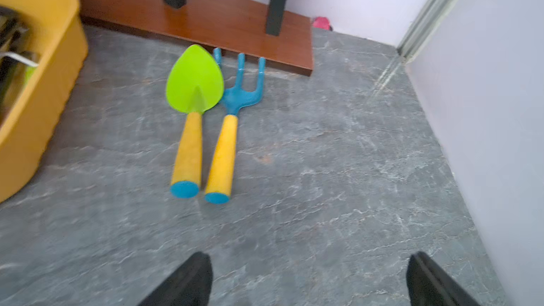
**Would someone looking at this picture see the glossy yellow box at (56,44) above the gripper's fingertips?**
Yes.

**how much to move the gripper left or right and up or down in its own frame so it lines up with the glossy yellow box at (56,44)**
It's 22.4 centimetres left and 6.0 centimetres up.

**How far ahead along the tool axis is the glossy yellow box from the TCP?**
15.8 centimetres or so.

